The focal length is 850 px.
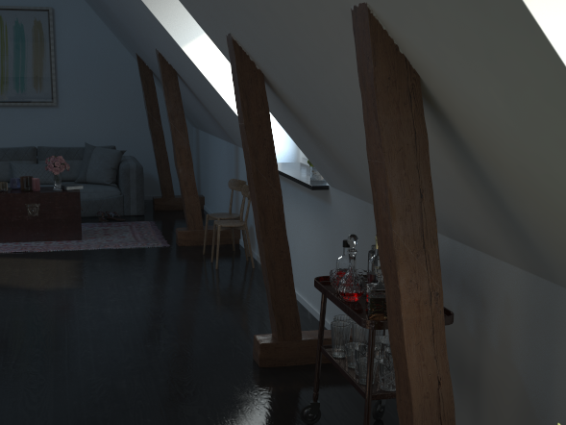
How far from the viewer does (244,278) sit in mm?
7027

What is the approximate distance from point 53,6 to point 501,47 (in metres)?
9.49

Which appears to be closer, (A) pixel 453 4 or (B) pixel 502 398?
(A) pixel 453 4

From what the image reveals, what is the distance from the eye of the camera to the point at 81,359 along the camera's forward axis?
4981mm

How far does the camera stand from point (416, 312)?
2737 millimetres

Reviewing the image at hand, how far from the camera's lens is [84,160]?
1022 centimetres

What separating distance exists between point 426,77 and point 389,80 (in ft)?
0.35

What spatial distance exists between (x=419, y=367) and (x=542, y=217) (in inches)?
24.4

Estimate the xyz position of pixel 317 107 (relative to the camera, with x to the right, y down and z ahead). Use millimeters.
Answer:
(165, -501, 4118)

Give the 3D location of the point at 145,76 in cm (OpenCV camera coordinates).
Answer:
(-162, -160, 1015)

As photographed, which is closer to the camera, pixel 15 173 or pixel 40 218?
pixel 40 218

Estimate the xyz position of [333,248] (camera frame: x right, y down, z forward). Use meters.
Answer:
(0.33, 0.23, 5.50)

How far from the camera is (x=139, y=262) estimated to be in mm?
7544

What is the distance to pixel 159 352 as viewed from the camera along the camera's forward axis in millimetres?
5127

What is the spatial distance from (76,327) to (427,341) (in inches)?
134

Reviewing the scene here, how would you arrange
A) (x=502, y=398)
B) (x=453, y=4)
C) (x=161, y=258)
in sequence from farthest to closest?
(x=161, y=258) → (x=502, y=398) → (x=453, y=4)

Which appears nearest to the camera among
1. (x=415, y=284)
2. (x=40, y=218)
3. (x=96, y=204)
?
(x=415, y=284)

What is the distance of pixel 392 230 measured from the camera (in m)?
2.67

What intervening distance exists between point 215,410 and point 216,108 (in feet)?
12.5

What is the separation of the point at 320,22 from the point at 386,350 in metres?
1.42

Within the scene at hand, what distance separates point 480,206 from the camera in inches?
121

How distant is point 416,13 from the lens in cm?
228
